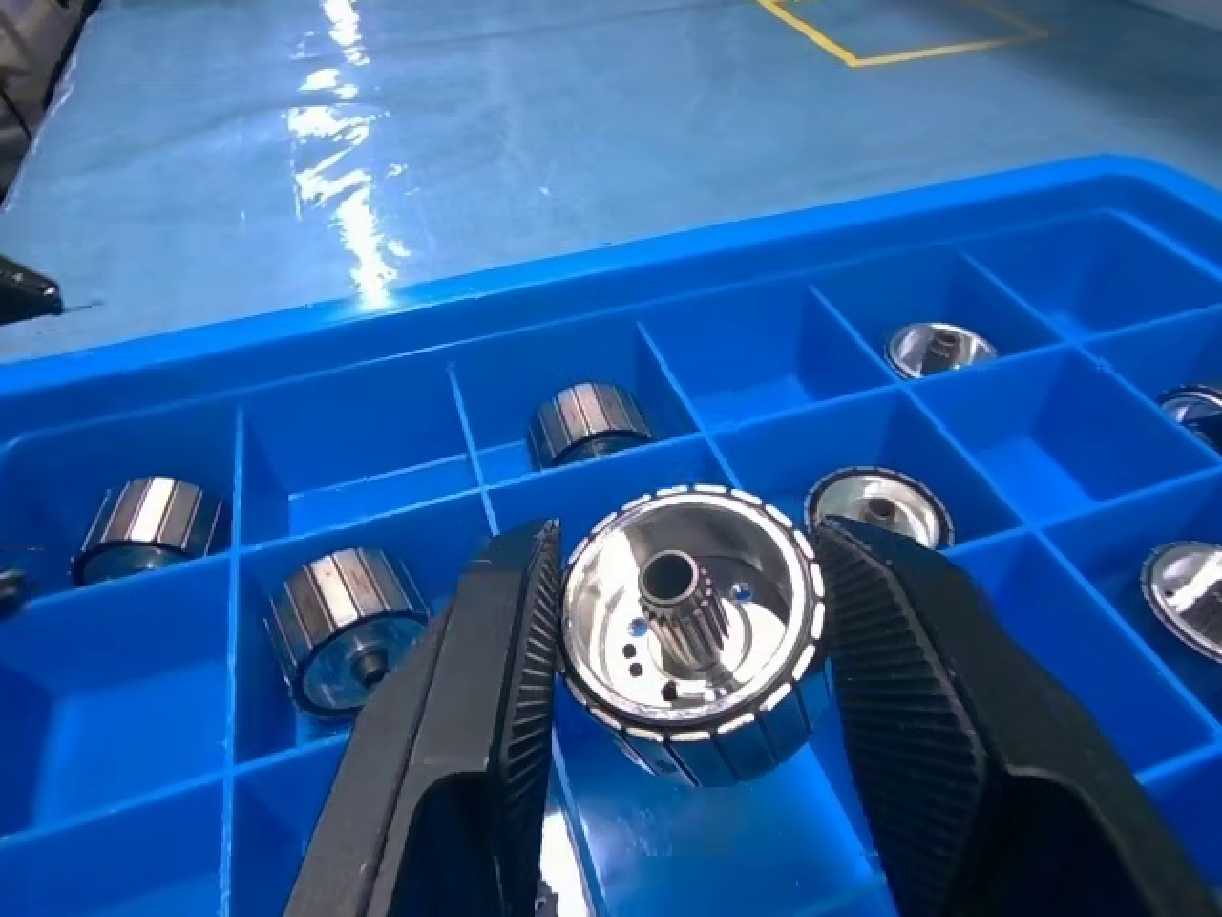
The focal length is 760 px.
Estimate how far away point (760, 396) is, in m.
0.222
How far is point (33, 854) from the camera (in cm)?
11.8
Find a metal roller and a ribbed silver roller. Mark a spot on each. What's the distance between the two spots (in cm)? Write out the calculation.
Metal roller: pixel (592, 419), depth ≈ 18.2 cm
Ribbed silver roller: pixel (694, 587), depth ≈ 8.6 cm
Difference in the image plane ≈ 2.7 cm
Depth difference = 18.2 - 8.6 = 9.6 cm
Total distance = √(difference in the image plane² + depth difference²) = √(2.7² + 9.6²) = 10.0 cm
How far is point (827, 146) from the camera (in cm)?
38.1
